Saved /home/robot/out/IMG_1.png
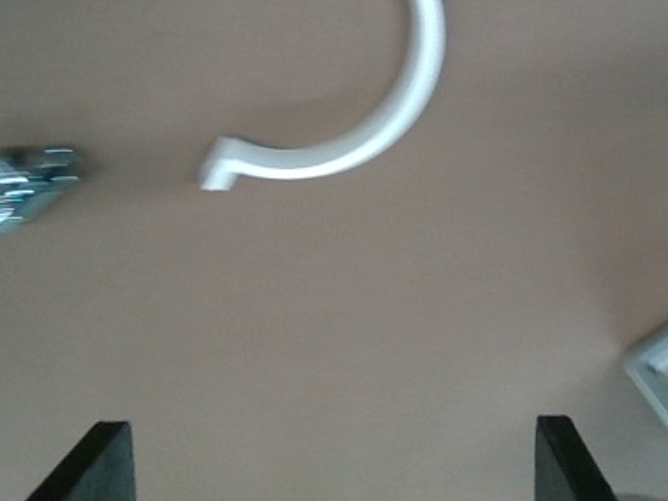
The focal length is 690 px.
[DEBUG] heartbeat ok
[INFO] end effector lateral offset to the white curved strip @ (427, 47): 4 centimeters right.
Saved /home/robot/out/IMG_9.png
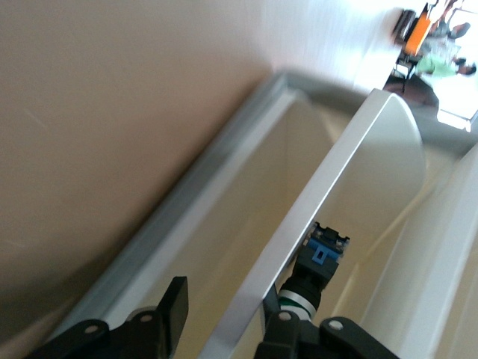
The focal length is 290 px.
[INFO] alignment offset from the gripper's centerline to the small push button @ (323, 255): 6 centimeters right, 1 centimeter up.
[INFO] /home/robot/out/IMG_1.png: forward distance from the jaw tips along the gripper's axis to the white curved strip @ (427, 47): 23 centimeters.
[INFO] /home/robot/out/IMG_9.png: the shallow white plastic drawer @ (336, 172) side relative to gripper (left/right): Right.
